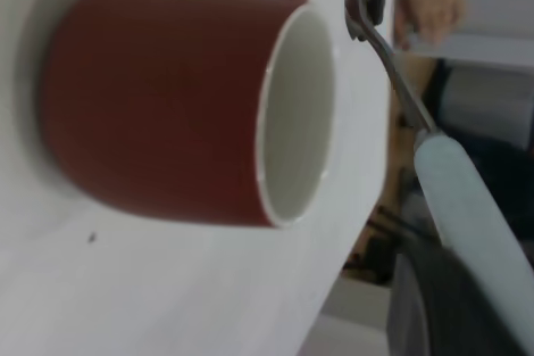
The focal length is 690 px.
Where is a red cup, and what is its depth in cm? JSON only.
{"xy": [186, 89], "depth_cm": 21.8}
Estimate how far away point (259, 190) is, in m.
0.222
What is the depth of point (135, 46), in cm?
22.7
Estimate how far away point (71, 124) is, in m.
0.238
